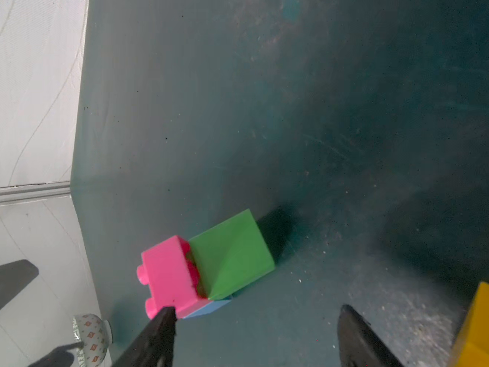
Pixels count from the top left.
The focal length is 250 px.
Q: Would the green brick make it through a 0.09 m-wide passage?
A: Yes
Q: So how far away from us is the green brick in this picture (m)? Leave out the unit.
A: 0.136
